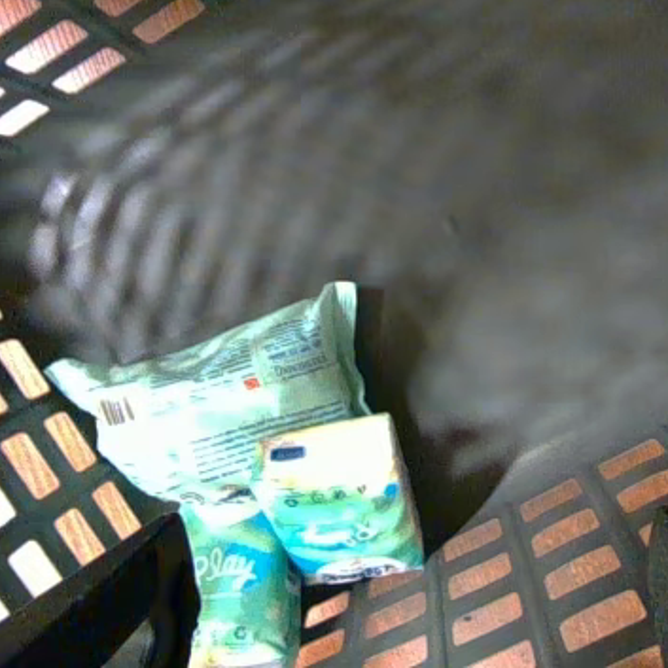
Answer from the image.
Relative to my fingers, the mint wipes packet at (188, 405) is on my left.
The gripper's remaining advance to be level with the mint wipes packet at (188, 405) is thirteen centimetres.
